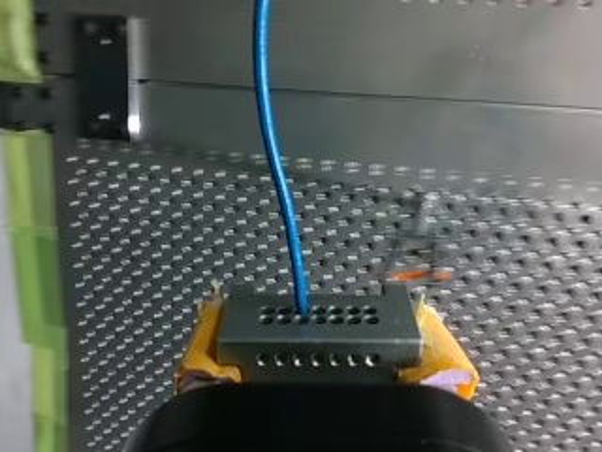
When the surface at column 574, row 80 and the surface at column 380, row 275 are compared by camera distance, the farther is the surface at column 380, row 275.
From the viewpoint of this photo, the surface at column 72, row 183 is 0.517 meters away.
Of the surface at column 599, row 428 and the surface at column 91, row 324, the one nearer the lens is the surface at column 599, row 428.
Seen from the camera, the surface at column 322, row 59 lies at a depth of 0.438 meters.
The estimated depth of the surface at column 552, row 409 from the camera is 0.471 meters.
